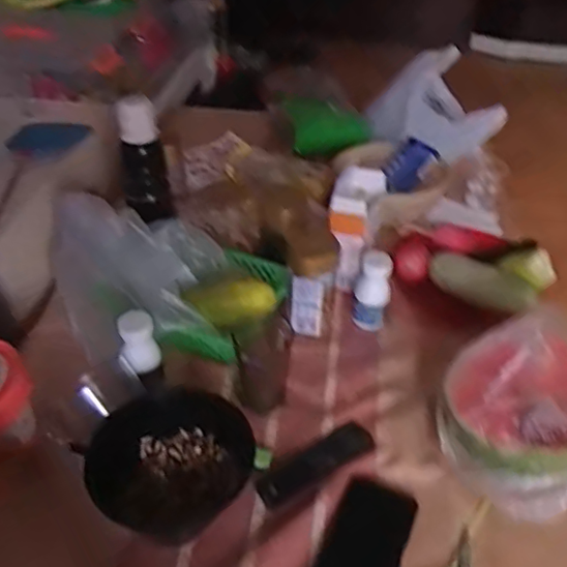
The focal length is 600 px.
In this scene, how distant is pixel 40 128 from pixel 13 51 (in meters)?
0.249

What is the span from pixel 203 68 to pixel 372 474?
1385 millimetres

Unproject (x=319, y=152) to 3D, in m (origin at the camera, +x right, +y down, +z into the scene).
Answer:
(0.076, -0.280, 1.278)

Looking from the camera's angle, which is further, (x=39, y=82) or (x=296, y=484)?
(x=39, y=82)

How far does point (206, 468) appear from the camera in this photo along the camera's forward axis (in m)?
0.649

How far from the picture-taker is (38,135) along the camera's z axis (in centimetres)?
107.4

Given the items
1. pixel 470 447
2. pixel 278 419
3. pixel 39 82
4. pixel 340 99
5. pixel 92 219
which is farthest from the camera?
pixel 340 99

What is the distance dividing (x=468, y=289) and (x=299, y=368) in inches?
10.41

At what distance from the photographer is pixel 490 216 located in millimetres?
1060

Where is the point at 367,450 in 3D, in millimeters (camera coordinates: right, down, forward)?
(98, 194, 696)

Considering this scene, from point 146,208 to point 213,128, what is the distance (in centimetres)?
53.6

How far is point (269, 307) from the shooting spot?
0.748 meters

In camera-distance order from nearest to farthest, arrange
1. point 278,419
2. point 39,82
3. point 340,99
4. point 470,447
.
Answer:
point 470,447 → point 278,419 → point 39,82 → point 340,99

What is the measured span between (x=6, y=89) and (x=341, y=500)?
103.0 cm

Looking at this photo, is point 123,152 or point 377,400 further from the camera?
point 123,152

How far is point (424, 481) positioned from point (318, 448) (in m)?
0.124

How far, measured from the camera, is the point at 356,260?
87.3 centimetres

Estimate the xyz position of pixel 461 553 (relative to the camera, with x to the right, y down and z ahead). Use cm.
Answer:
(18.0, 27.2, 60.5)

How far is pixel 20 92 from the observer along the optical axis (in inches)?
47.76

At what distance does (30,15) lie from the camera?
1.340m

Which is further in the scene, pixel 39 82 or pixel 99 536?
pixel 39 82

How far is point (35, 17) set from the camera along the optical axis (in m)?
1.331

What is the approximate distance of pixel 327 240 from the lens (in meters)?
0.770
